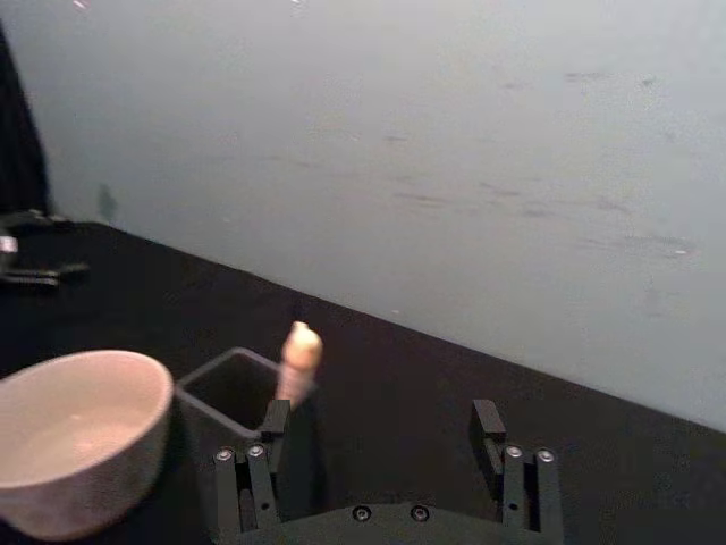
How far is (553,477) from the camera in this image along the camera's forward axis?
12.6cm

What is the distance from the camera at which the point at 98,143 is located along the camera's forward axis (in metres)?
0.783

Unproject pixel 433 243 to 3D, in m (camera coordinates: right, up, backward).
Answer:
(0.081, 0.032, -0.493)

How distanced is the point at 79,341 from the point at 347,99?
40.3 centimetres

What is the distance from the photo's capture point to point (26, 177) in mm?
892

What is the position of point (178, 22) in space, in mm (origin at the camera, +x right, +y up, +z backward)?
(-239, 330, -583)

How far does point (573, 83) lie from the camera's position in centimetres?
36.9

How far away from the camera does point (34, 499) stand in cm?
25.1

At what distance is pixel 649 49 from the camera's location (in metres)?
0.335

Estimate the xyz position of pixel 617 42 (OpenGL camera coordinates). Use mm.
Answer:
(200, 179, -344)

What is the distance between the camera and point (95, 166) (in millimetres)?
812

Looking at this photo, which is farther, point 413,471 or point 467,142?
point 467,142

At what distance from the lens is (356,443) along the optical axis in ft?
1.241

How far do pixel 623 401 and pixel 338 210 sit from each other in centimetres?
36.3

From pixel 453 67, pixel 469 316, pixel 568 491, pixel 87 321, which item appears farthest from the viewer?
pixel 87 321

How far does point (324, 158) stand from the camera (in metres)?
0.532

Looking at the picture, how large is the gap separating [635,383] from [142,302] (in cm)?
57.9

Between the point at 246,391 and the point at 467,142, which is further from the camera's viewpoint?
the point at 467,142

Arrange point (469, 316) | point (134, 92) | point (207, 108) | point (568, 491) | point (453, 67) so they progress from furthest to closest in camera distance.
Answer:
1. point (134, 92)
2. point (207, 108)
3. point (469, 316)
4. point (453, 67)
5. point (568, 491)

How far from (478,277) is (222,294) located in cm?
33.7

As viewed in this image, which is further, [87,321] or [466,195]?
[87,321]

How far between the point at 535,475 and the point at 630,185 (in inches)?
12.99

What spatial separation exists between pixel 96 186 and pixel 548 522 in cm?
93.0
